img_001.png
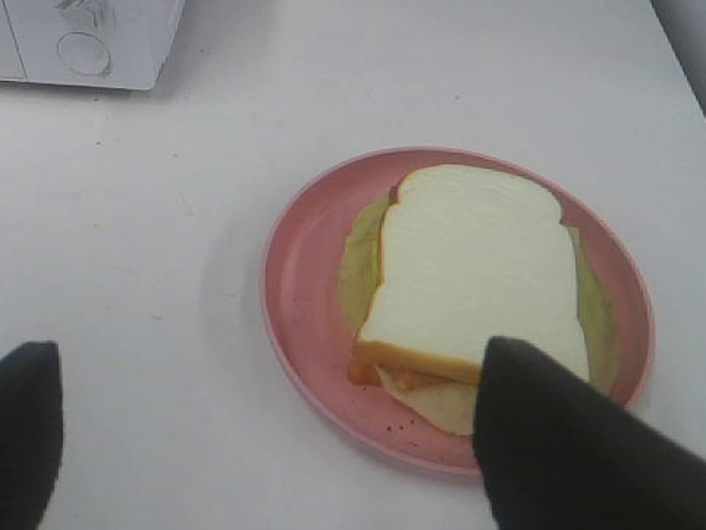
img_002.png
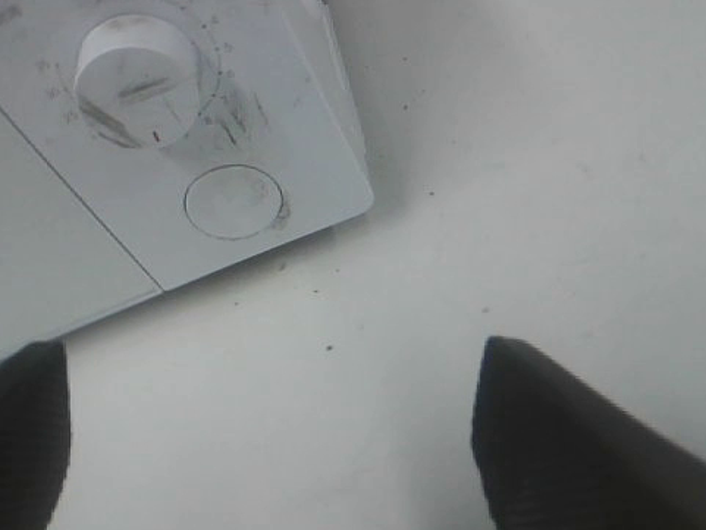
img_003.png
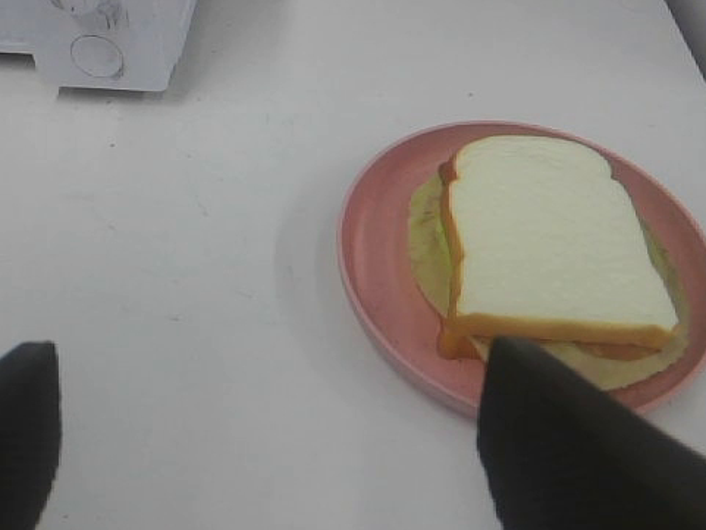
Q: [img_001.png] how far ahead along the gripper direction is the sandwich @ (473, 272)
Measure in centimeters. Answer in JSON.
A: {"value_cm": 23.9}
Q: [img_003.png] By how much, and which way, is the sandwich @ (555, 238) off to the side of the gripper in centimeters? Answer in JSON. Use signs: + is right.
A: {"right_cm": 15.7}
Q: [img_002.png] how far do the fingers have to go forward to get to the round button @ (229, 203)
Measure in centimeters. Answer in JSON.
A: {"value_cm": 14.8}
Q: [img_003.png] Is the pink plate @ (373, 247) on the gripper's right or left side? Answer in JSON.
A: {"value": "right"}
